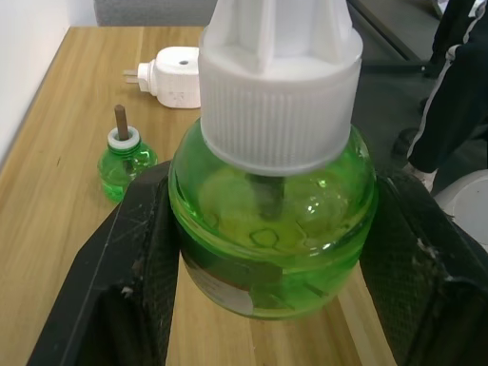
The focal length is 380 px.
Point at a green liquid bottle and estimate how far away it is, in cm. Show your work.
Position in the image: (125, 159)
Edge pixels: (102, 181), (141, 140)
Apparent size = sqrt((141 - 102)^2 + (181 - 140)^2) = 57 px
Physical size ≈ 4.0 cm
Depth = focal length * physical size / apparent size = 380 * 4.0 / 57 = 26.7 cm
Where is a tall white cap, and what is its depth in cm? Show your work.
Position in the image: (282, 48)
Edge pixels: (201, 43), (361, 43)
Apparent size = 361 - 201 = 160 px
Physical size ≈ 2.5 cm
Depth = focal length * physical size / apparent size = 380 * 2.5 / 160 = 5.9 cm
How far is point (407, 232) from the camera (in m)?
0.06
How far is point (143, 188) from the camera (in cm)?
7.3
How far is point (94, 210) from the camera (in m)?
0.26
